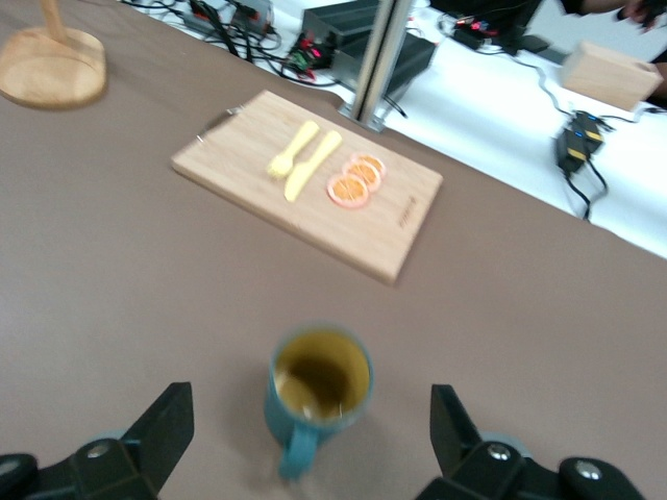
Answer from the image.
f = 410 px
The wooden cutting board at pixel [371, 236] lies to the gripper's right.
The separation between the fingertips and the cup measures 22.2cm.
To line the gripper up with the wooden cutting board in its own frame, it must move 5.3cm up.
